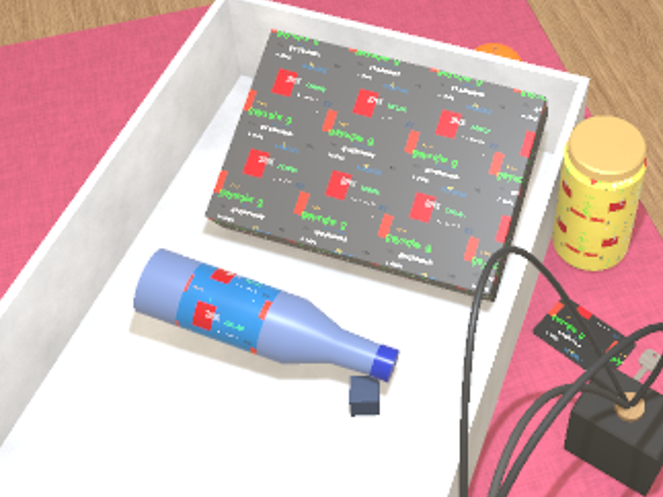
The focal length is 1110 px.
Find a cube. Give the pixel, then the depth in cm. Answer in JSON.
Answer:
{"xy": [364, 395], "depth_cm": 100.2}

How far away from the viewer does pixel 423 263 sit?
3.422ft

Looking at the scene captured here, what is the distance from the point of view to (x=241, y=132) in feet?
3.637

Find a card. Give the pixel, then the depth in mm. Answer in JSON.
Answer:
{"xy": [571, 337], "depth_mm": 1049}

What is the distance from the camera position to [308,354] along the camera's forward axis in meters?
0.996

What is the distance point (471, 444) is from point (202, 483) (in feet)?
0.779

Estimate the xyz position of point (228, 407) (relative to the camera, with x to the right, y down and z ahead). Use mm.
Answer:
(-87, 139, 1035)

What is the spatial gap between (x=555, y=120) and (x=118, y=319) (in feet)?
1.541

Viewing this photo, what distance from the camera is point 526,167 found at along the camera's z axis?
1040 millimetres

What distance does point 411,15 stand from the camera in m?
1.324

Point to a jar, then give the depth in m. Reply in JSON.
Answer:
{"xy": [598, 192], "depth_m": 0.986}

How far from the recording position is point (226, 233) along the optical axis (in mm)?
1148

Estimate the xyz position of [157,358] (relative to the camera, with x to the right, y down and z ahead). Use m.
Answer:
(-0.155, 0.097, 1.071)

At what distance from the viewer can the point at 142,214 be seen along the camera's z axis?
1.152 meters

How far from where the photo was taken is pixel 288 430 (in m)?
1.017

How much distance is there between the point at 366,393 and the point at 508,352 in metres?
0.129

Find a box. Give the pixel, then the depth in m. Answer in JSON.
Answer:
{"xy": [380, 163], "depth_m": 1.070}
